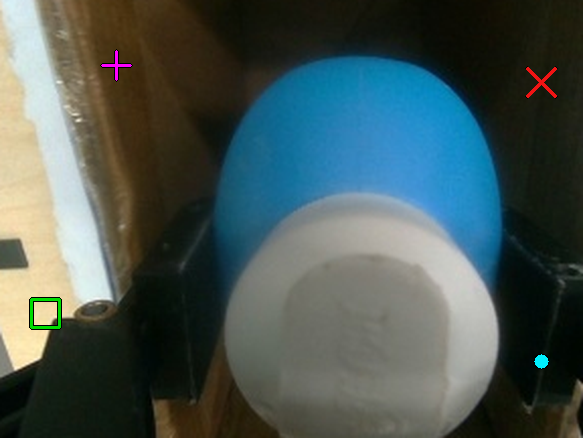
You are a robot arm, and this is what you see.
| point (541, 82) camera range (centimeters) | 9.9 |
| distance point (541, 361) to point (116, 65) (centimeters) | 9.5 |
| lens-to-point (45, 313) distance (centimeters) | 30.8 |
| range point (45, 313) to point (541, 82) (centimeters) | 32.4 |
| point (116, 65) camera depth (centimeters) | 8.6 |
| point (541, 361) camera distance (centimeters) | 7.4 |
